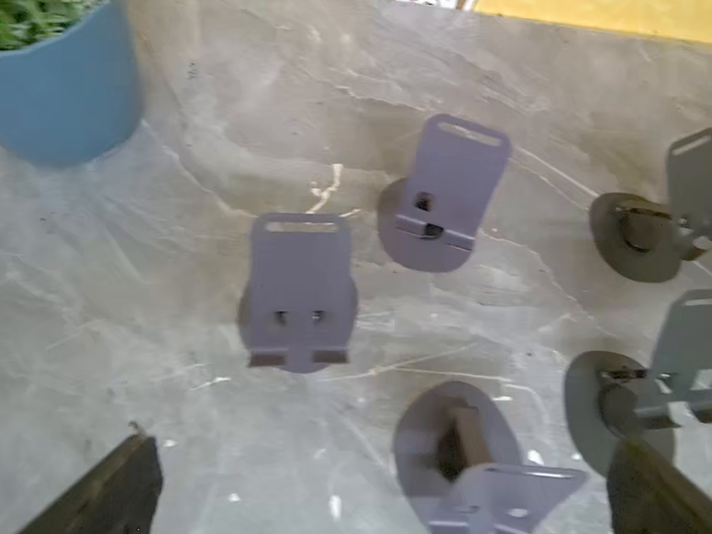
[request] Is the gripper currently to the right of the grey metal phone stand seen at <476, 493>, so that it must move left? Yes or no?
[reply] No
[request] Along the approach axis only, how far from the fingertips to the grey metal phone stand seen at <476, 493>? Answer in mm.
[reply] ~85 mm
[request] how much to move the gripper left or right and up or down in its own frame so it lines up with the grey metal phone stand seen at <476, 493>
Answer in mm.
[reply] 51 mm to the right / 143 mm down
